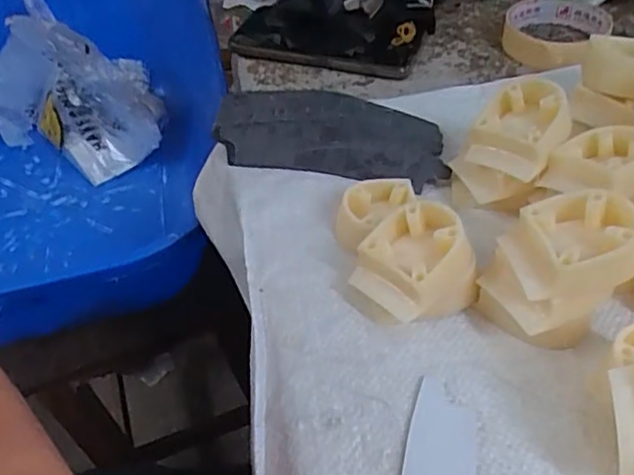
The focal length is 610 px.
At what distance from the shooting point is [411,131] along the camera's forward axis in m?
0.43

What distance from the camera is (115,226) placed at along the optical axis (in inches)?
29.92

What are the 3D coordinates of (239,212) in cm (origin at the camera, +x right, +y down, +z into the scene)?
(-5.0, -1.6, 39.5)

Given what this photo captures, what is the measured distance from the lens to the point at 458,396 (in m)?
0.30

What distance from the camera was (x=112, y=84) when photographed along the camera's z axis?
0.76 metres

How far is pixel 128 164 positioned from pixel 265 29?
0.28m

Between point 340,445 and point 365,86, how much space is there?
0.30 metres

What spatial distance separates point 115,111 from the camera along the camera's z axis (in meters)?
0.78

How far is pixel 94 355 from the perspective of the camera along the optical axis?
671 millimetres

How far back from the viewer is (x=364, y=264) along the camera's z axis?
32.3cm

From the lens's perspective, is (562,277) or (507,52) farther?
(507,52)

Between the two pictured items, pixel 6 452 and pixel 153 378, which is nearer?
pixel 6 452

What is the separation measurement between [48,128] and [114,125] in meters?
0.10

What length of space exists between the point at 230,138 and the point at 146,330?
317 millimetres

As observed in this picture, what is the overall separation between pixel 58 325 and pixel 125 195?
0.718ft

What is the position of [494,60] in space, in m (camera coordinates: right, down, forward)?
(0.153, -0.153, 0.522)

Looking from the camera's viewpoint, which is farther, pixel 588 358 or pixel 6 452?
pixel 588 358

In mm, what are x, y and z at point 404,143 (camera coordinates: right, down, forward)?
(60, -65, 418)

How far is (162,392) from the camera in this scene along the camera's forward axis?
115.0 cm

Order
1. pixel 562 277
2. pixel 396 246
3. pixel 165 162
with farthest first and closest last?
pixel 165 162 > pixel 396 246 > pixel 562 277

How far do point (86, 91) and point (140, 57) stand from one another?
157 mm

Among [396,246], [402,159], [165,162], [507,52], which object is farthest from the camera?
[165,162]

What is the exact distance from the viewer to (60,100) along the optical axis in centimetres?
78.8
